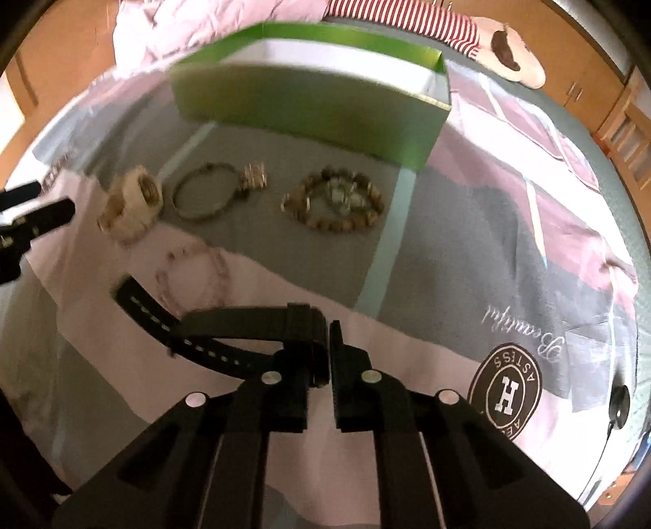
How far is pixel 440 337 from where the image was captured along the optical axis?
0.146 meters

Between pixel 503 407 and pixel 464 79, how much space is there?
56.1 centimetres

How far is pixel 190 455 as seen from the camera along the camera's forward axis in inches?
1.73

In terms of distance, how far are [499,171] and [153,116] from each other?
434mm

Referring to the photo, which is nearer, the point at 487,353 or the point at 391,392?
the point at 391,392

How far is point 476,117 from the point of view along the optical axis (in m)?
0.273

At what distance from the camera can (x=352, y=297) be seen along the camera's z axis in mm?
154

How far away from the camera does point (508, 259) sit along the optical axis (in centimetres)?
16.7

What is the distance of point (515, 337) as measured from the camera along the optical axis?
146mm

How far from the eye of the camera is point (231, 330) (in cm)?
8.8

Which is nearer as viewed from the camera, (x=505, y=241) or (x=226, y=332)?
(x=226, y=332)

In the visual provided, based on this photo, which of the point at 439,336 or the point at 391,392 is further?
the point at 439,336

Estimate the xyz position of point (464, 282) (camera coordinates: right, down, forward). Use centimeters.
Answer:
(10.5, 1.3, 16.3)

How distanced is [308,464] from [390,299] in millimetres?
115

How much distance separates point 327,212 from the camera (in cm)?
17.8

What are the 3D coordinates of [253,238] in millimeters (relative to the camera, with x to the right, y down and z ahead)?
(-47, -18, 166)

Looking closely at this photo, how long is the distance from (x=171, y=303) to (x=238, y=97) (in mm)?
184

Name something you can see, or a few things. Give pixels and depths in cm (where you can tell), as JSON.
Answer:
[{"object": "brown bead bracelet", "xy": [334, 203]}, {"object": "black watch", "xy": [227, 322], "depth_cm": 9.0}]
